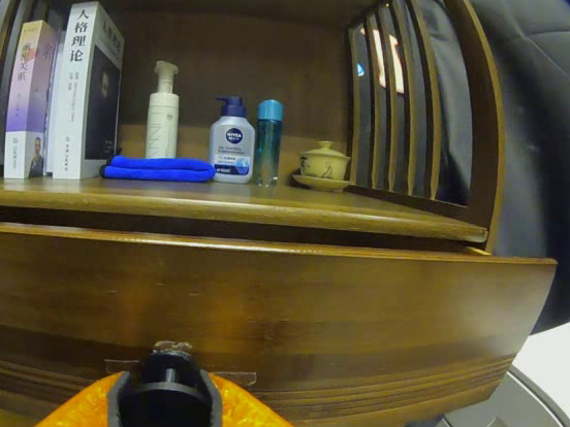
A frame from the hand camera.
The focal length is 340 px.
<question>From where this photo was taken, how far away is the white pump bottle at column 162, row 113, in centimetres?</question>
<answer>about 42.5 centimetres</answer>
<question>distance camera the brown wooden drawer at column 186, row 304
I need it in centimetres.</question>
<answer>about 14.1 centimetres</answer>
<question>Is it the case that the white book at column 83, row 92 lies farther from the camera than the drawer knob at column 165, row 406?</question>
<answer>yep</answer>
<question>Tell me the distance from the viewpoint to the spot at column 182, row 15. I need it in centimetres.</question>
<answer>about 50.7 centimetres</answer>
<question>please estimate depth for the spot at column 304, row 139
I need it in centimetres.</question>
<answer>about 58.8 centimetres</answer>
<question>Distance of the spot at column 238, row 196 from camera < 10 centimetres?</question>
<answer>nope</answer>
